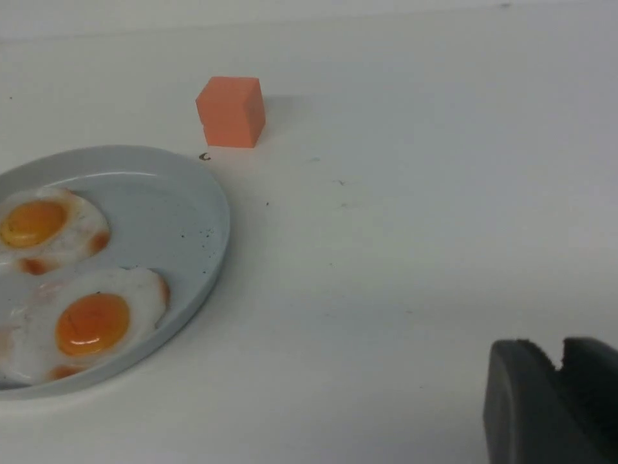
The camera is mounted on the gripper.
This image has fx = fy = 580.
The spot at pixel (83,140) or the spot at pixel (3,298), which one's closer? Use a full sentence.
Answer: Between the spot at pixel (3,298) and the spot at pixel (83,140), the lens is nearest to the spot at pixel (3,298).
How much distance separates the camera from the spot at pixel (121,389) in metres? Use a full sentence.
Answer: The spot at pixel (121,389) sits 0.28 m from the camera.
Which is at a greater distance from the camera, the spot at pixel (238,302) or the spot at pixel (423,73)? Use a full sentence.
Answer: Of the spot at pixel (238,302) and the spot at pixel (423,73), the one sitting further away is the spot at pixel (423,73).
